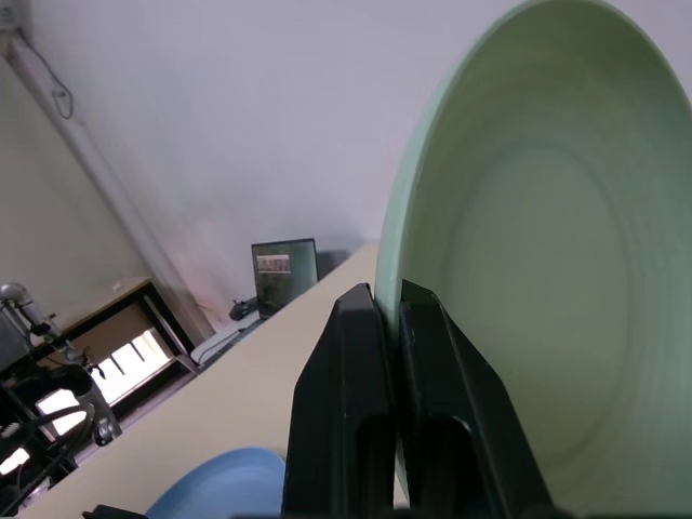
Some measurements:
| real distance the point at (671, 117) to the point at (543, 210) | 2.7 inches |
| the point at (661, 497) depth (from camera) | 5.8 inches |
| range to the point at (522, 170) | 5.6 inches |
